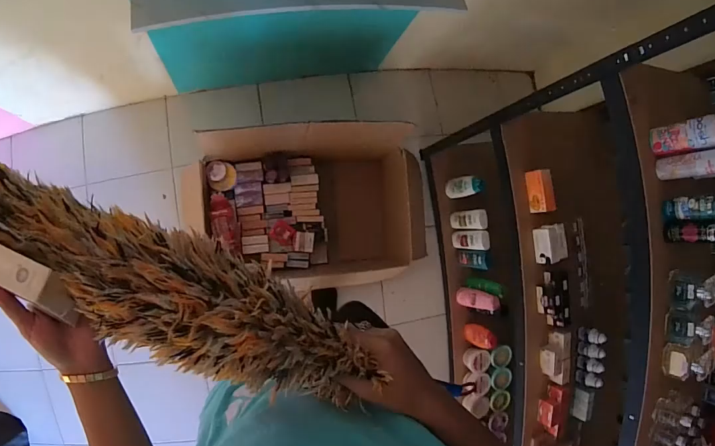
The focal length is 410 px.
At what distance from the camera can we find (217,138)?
3.096 ft

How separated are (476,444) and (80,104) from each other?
4.177 ft

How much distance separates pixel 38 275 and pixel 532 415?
1053mm

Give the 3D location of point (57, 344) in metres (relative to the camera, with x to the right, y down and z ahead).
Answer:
(-0.246, 0.102, 0.262)

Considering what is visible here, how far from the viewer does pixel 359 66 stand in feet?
3.98

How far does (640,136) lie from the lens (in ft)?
1.69

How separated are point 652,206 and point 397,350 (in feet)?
1.59

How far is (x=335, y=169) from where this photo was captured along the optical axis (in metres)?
1.23

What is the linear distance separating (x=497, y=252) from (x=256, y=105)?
86.2 cm

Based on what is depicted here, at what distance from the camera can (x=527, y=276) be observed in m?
0.89

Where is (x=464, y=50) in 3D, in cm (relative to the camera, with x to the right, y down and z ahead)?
(38.6, -58.7, 128.5)

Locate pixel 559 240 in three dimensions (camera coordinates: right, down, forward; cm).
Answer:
(47.0, 3.4, 86.0)

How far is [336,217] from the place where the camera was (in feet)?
4.12

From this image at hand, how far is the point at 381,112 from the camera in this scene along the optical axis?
1310 mm

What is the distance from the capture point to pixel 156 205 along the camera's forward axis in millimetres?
1155

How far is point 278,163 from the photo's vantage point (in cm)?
111.3
